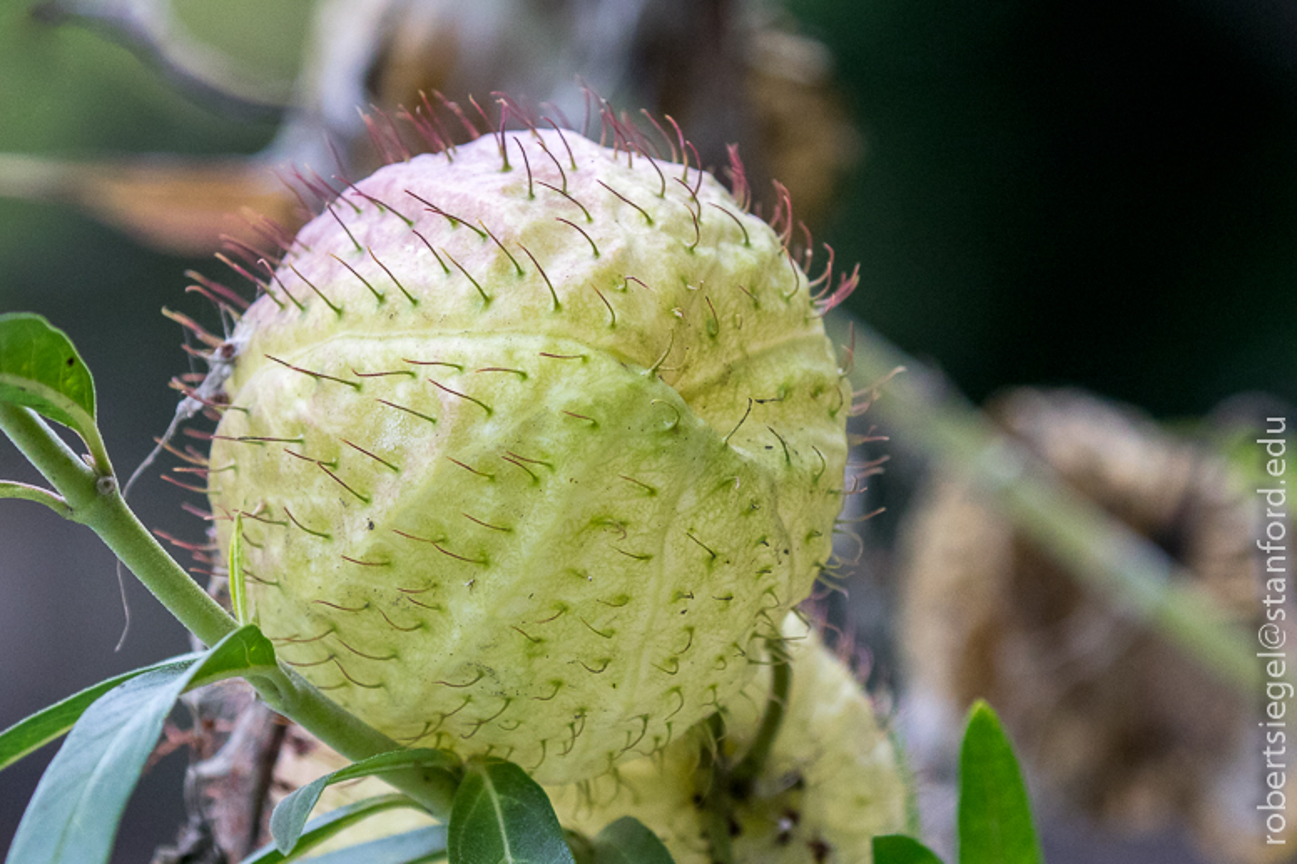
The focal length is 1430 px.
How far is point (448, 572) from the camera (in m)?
0.134
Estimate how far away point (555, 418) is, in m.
0.131
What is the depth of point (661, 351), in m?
0.135
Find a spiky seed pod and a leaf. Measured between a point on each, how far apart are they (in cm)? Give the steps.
Spiky seed pod: pixel (532, 448), depth ≈ 13.1 cm
Leaf: pixel (365, 767), depth ≈ 13.3 cm
Offset across the image ≈ 3.4 cm
Depth offset = 13.3 − 13.1 = 0.2 cm
Straight-line distance = √(offset across the image² + depth offset²) = √(3.4² + 0.2²) = 3.4 cm
